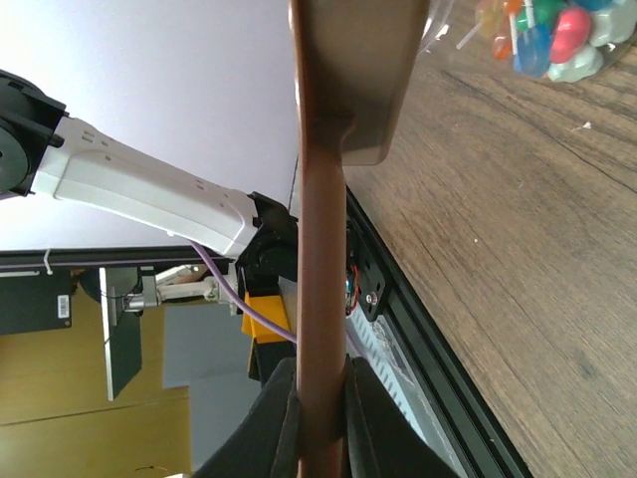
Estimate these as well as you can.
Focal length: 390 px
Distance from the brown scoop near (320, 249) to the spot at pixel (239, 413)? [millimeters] 3443
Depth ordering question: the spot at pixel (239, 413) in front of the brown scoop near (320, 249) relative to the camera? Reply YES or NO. NO
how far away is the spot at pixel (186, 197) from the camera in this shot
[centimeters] 37.3
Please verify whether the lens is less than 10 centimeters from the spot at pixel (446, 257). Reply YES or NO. NO
